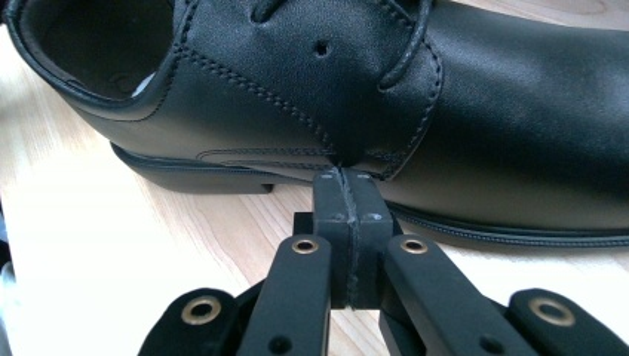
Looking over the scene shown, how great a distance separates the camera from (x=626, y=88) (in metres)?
0.084

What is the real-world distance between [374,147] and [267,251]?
89 millimetres

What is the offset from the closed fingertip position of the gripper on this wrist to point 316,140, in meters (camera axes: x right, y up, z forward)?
(-0.008, 0.019, -0.019)

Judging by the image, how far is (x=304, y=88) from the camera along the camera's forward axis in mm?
86

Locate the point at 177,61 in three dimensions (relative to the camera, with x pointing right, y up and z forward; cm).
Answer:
(-3.5, 3.0, 8.2)

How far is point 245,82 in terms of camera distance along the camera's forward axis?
8.5cm

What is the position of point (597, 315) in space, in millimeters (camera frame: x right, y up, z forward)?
(105, -50, 118)

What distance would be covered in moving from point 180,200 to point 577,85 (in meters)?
0.184

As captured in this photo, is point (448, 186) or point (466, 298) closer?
point (466, 298)

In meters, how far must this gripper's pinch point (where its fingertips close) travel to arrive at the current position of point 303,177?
0.020

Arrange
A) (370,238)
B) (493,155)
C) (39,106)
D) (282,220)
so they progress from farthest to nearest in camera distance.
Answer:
1. (39,106)
2. (282,220)
3. (493,155)
4. (370,238)

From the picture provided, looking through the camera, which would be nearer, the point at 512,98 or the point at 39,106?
the point at 512,98

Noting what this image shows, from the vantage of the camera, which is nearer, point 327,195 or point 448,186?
point 327,195

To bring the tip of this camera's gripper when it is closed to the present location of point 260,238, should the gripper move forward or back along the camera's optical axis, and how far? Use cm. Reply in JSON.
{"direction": "forward", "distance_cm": 5.1}

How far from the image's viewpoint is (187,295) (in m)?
0.060

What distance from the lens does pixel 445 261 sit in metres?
0.067

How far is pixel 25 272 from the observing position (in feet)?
0.629

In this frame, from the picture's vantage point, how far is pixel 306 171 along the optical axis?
0.371 feet

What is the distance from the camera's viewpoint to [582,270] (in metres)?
0.124

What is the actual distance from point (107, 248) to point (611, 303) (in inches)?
9.37

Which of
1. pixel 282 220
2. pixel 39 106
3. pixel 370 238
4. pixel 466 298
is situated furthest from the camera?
pixel 39 106

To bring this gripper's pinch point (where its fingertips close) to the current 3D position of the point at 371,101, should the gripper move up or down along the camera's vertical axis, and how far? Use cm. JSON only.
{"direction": "up", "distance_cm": 3.0}

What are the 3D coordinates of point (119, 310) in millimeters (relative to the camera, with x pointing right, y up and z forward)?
(-101, -69, 166)

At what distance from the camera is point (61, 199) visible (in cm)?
20.9

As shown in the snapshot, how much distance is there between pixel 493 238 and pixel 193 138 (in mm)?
117

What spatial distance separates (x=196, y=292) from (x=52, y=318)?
0.173 meters

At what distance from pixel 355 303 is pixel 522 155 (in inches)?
2.92
